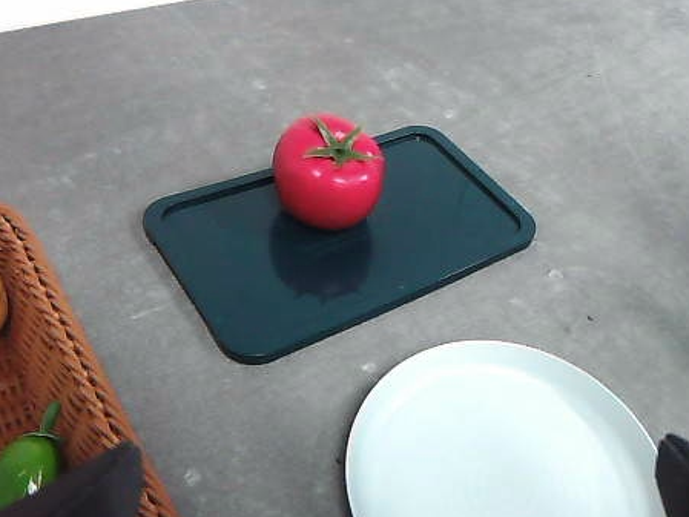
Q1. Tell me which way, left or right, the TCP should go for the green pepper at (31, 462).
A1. Left

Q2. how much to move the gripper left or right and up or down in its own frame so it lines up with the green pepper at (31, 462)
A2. 174 mm to the left, 118 mm down

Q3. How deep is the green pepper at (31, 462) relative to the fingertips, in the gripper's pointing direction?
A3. 173 mm

